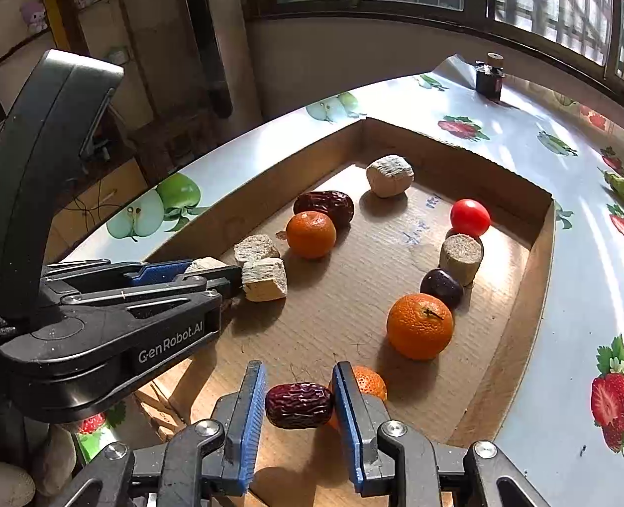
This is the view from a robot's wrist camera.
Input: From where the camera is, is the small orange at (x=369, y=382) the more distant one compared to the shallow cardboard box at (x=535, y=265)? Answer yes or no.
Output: no
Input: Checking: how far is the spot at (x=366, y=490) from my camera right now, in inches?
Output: around 2.3in
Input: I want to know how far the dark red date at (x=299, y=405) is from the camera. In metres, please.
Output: around 0.103m
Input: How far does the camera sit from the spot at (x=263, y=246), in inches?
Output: around 7.8in
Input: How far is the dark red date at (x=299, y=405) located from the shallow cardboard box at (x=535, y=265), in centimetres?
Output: around 18.9cm
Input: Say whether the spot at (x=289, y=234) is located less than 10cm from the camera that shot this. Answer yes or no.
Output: no
